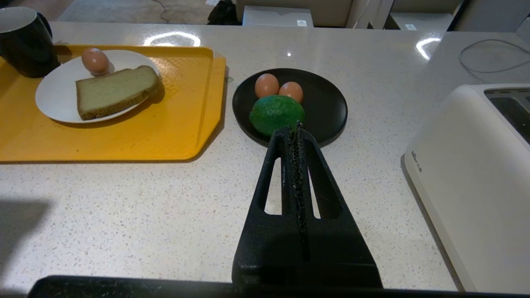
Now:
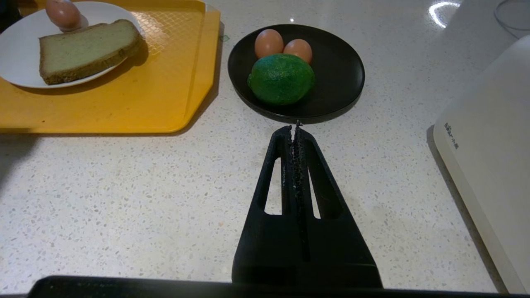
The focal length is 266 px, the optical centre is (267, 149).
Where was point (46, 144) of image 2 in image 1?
[80, 169]
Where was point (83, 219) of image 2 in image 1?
[112, 232]
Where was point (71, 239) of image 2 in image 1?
[101, 248]
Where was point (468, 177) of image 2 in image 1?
[431, 195]
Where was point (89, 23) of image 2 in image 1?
[115, 68]
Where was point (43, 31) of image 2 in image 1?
[78, 75]
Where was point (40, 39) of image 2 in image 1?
[76, 82]
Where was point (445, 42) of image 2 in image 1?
[417, 82]
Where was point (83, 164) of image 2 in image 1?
[111, 186]
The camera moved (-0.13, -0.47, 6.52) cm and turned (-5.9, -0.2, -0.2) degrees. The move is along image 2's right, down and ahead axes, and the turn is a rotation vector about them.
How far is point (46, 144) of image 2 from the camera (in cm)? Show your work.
Match in image 1: (80, 169)
Lens distortion: too large to triangulate
Depth ≈ 32.3 cm
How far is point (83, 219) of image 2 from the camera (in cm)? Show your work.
Match in image 1: (112, 232)
Lens distortion: small
With the camera's turn undone = (112, 232) rotated by (5.9, 0.2, 0.2) degrees = (117, 202)
Disparity in x = 117 - 83 = 34 px
Pixels from centre = 117 - 267 = -150 px
Depth = (focal length × move right - pixels from centre × move ahead) / disparity = (266 × (-0.13) - (-150) × 6.52) / 34 = (-34.58 - (-978)) / 34 = 943.42 / 34 = 27.7 cm
